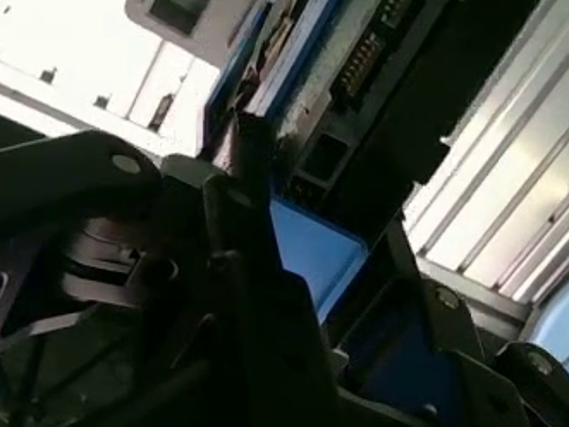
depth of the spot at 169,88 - 18.8 in
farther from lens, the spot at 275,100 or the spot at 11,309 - the spot at 275,100
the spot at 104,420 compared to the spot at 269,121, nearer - the spot at 104,420
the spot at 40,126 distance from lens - 18.8 in
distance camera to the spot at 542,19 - 18.9 in
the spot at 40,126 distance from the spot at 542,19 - 14.1 in
